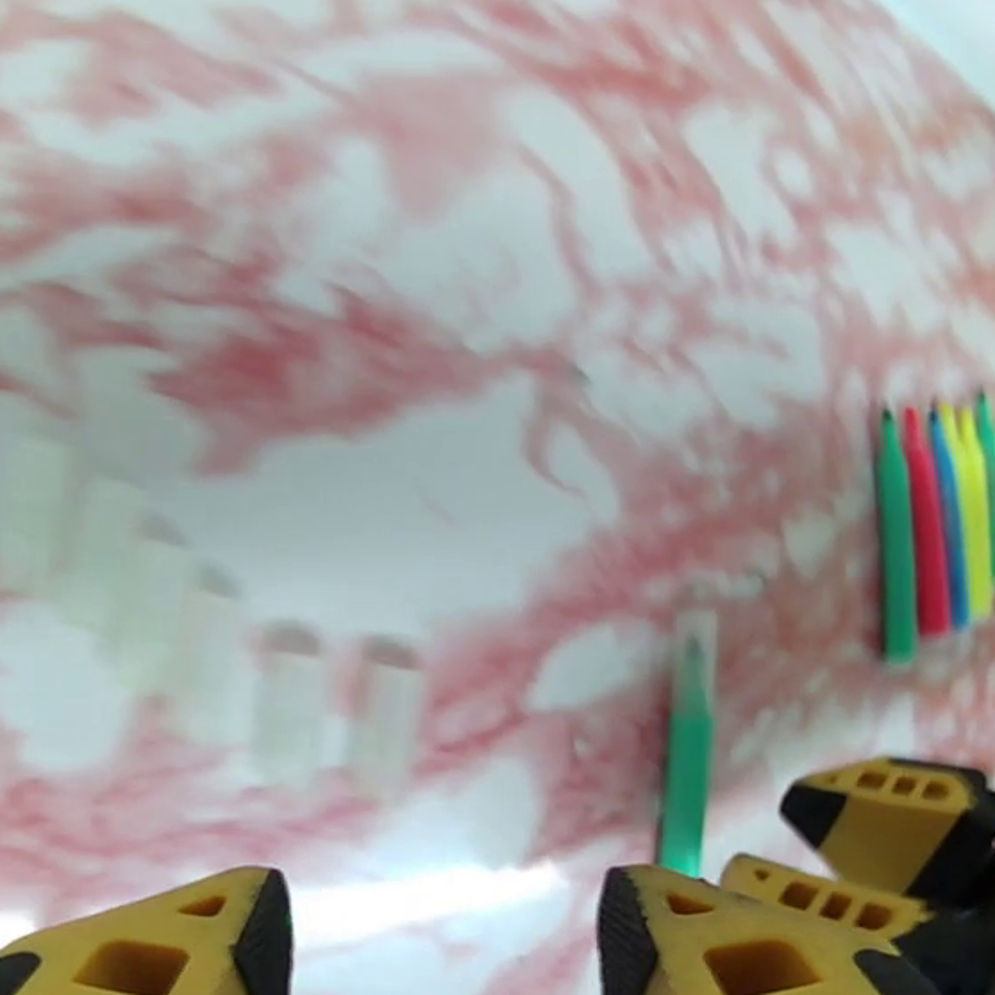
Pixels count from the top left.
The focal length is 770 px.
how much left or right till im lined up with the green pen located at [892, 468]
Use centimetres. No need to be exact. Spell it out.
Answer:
Twenty centimetres to the right
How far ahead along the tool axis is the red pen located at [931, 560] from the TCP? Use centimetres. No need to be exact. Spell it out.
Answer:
Twenty-two centimetres
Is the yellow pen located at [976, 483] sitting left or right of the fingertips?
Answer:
Right
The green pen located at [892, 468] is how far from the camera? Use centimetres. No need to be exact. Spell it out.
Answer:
Thirty centimetres
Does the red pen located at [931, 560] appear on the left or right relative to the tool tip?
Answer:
Right
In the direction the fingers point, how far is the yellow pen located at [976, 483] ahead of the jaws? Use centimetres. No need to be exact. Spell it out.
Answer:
Twenty-six centimetres
